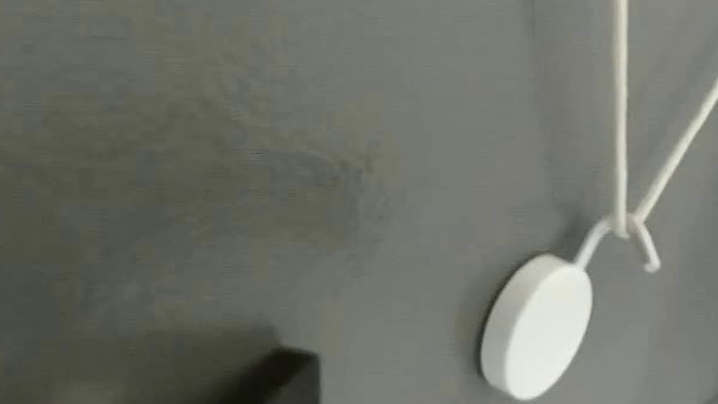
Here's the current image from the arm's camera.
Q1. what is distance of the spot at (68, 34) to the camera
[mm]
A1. The spot at (68, 34) sits about 102 mm away.

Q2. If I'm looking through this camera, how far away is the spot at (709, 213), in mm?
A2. About 255 mm from the camera.

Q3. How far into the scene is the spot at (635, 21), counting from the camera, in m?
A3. 0.192 m from the camera.

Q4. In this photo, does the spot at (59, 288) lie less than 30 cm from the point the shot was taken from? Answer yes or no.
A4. Yes.

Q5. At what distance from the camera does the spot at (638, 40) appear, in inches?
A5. Around 7.7 in.

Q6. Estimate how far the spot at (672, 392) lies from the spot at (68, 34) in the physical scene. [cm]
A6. Around 24.1 cm, point to point.

